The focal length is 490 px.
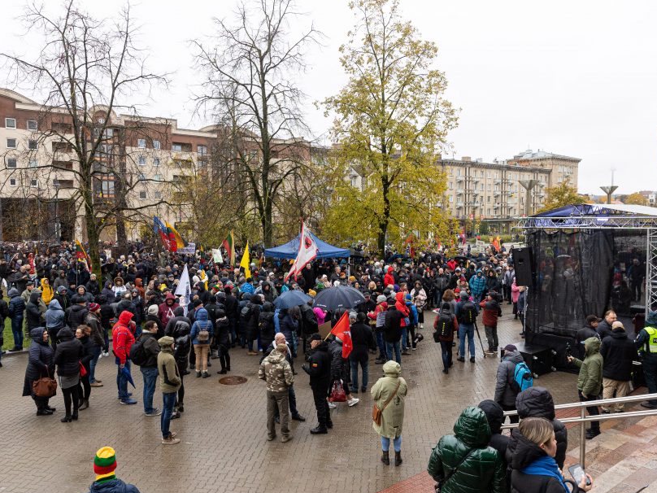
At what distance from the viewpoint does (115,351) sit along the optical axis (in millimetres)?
9829

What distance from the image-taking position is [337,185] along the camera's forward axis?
25198 millimetres

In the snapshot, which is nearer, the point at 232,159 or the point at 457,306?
the point at 457,306

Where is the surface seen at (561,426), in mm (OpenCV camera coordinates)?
(2270, 1757, 4878)

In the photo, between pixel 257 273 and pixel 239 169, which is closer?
pixel 257 273

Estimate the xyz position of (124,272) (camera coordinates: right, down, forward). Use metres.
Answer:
(-9.26, 1.16, 22.24)

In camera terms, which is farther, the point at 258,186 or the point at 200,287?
the point at 258,186

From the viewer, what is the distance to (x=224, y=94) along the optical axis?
23230 millimetres

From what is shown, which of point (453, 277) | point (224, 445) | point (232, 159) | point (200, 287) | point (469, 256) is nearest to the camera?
point (224, 445)

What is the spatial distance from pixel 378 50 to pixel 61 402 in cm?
2147

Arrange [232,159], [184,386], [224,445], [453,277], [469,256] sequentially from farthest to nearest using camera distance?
1. [469,256]
2. [232,159]
3. [453,277]
4. [184,386]
5. [224,445]

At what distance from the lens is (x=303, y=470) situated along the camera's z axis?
7.32 metres

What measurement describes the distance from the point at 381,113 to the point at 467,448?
72.4ft

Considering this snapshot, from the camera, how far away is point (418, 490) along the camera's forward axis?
22.0 feet

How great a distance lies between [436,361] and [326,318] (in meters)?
3.19

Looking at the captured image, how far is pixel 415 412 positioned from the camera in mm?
9631

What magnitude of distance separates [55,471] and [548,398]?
695 centimetres

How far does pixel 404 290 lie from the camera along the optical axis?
15224 millimetres

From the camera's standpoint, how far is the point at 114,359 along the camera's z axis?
44.6 feet

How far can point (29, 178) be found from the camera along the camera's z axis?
56.6ft

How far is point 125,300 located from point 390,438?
804 cm

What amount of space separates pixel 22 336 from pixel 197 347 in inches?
258

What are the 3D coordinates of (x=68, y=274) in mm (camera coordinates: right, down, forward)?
(-10821, 1166, 20327)
